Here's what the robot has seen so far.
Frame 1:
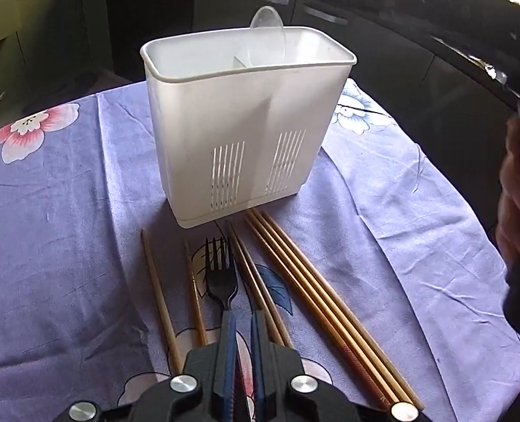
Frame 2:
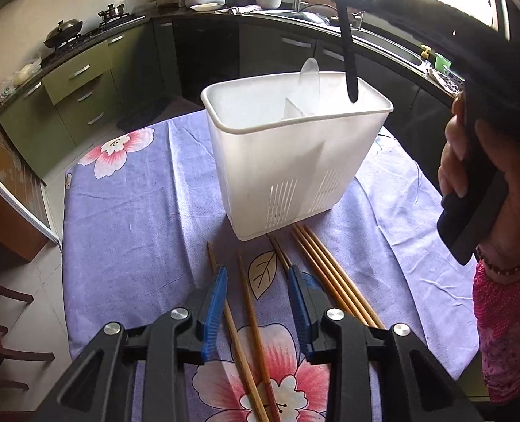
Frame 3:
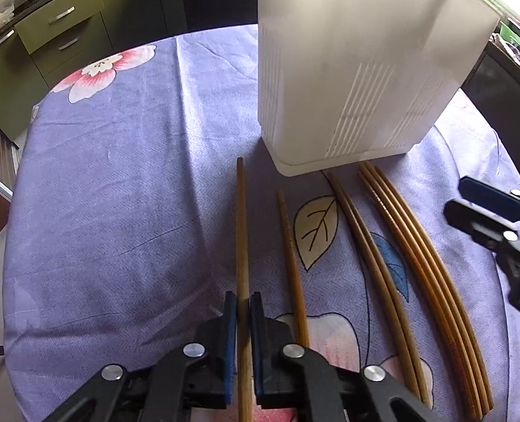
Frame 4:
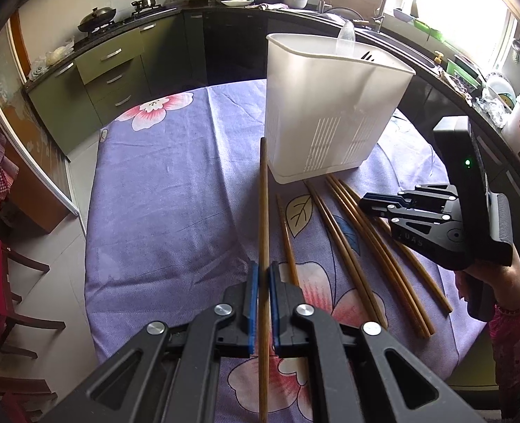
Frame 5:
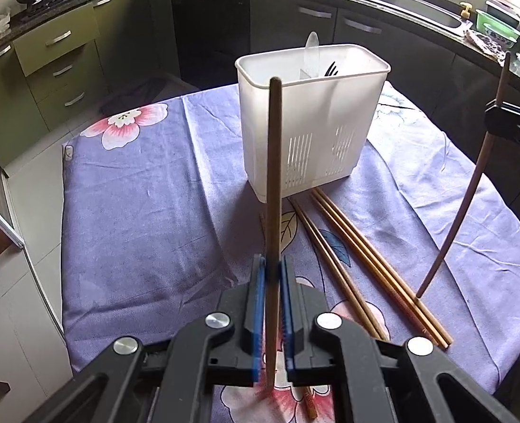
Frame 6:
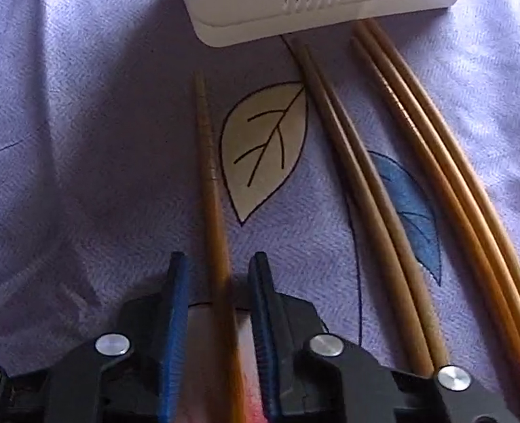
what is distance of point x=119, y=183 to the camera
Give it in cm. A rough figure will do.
Roughly 13 centimetres.
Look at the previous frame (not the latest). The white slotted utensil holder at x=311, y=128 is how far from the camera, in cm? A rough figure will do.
Roughly 26 centimetres.
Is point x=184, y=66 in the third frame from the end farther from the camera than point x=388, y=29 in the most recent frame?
Yes.
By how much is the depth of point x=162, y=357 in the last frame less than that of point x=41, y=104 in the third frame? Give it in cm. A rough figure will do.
16 centimetres.
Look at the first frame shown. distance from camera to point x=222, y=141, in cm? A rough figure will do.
Roughly 21 centimetres.
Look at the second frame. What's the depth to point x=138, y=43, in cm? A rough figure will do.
Roughly 108 centimetres.
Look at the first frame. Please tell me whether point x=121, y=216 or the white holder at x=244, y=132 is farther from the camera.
Point x=121, y=216.
